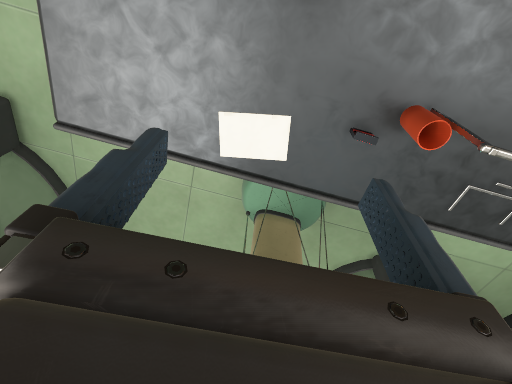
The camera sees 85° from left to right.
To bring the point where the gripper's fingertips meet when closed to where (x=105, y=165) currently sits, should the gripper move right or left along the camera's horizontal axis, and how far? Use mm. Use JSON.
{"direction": "left", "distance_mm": 64}

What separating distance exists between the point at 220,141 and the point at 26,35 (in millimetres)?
1474

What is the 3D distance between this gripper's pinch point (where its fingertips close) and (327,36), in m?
0.589

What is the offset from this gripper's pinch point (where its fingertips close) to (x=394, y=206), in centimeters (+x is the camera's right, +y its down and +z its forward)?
(5.8, 1.9, -2.2)

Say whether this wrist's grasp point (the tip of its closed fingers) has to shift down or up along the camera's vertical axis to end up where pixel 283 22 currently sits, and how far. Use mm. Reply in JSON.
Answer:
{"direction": "up", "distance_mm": 359}

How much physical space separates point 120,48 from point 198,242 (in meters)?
1.700

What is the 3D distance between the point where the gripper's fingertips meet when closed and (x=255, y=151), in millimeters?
634

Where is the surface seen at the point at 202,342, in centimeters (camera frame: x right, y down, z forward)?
(-0.9, 2.6, 4.7)

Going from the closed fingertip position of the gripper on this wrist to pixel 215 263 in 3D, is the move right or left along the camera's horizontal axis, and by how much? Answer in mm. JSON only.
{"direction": "left", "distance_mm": 16}

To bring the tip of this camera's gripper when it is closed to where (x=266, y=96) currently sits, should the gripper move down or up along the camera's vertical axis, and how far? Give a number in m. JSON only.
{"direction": "up", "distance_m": 0.228}

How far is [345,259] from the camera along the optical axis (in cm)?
215.4

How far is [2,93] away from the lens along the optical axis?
164.5 cm

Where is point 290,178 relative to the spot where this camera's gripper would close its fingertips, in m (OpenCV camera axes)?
(0.095, -0.028, 0.668)

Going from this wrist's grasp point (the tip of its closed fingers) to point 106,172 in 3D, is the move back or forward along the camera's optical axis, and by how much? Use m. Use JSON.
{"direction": "back", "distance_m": 0.051}

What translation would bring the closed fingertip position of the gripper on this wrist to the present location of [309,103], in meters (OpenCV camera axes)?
(0.127, -0.211, 0.545)

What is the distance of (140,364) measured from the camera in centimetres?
4.2

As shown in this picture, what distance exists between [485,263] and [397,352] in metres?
2.659

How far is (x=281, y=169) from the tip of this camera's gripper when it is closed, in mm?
660

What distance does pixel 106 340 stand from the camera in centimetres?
4.4

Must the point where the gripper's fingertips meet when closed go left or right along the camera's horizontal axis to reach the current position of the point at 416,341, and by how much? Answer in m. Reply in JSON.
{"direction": "right", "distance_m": 0.026}
